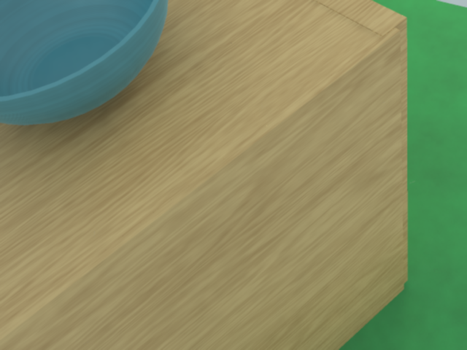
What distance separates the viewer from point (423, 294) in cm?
52.5

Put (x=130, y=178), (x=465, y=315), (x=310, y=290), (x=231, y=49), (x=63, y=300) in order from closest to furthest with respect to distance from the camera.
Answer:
1. (x=63, y=300)
2. (x=130, y=178)
3. (x=231, y=49)
4. (x=310, y=290)
5. (x=465, y=315)

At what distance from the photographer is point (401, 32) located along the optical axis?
310mm

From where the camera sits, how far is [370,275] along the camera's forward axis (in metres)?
0.463

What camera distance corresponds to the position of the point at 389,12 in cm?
31.1

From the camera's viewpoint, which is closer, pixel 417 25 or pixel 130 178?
pixel 130 178

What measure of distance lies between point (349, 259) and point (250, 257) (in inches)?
4.46

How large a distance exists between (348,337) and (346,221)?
170mm

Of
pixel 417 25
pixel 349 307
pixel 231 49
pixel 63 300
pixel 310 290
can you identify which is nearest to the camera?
pixel 63 300

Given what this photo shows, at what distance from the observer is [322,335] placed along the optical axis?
0.472 meters

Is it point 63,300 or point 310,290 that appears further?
point 310,290

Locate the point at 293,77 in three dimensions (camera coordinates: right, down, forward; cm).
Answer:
(3.1, -4.9, 29.9)

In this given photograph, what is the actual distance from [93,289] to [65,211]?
4.1 centimetres

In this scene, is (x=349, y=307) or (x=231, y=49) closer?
(x=231, y=49)

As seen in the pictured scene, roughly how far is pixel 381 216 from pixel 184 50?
18.4 cm

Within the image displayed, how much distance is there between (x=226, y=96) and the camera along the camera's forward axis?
0.302m

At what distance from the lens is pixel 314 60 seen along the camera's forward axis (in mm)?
303

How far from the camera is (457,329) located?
0.500 meters

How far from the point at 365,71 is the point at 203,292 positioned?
14.6 cm

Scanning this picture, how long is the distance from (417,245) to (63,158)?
36.9 centimetres

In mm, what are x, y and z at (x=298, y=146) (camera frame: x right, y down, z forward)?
(34, -15, 303)

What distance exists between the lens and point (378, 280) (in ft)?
1.575

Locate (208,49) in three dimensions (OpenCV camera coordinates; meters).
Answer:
(-0.014, -0.070, 0.328)
